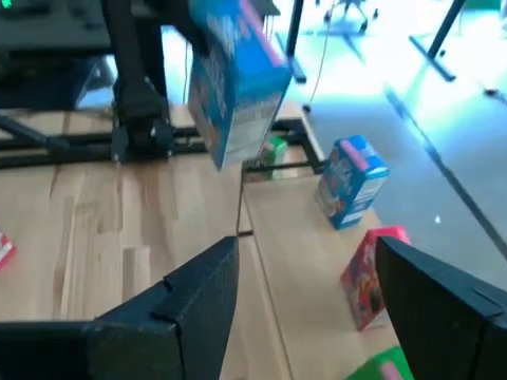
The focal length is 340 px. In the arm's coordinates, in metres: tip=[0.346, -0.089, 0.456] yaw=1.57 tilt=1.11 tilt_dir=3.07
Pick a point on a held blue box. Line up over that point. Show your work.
Held blue box: at (236, 90)
Going straight down, the gripper lands: below the picture
Gap right in the picture ≈ -0.033 m
Gap up in the picture ≈ 0.126 m
Picture right, in the arm's axes = (cos(yaw), sin(yaw)) = (cos(1.57), sin(1.57)) = (0.001, 1.000)
Picture up, in the arm's axes = (-sin(yaw), cos(yaw)) = (-1.000, 0.001)
Move = gap right × picture right + gap up × picture up = -0.033 × (0.001, 1.000) + 0.126 × (-1.000, 0.001) = (-0.126, -0.033) m
Goal = tip + move = (0.346, -0.089) + (-0.126, -0.033) = (0.220, -0.122) m
Length of the move = √((-0.126)² + (-0.033)²) = 0.130 m
Lined up to begin with (within 0.02 m)? 0.130 ≥ 0.02, so no
